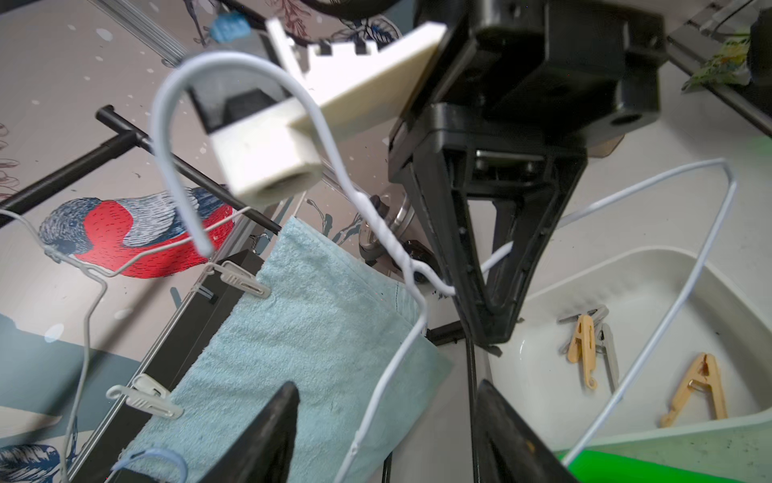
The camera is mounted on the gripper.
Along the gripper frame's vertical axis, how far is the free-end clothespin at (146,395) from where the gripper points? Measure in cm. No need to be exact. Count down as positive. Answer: 17
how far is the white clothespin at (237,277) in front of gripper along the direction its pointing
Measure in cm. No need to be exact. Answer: 18
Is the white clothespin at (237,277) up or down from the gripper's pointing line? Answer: down
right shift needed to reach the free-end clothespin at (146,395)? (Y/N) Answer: N.
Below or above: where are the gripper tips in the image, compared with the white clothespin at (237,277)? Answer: Below.
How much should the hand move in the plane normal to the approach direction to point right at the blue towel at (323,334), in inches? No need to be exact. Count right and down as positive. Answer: -3, 7
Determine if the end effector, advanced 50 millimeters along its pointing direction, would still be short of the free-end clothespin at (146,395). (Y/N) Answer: Y.
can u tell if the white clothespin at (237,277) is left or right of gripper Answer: left
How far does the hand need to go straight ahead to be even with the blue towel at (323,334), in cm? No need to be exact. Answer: 20
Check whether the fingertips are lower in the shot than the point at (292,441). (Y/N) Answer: N.
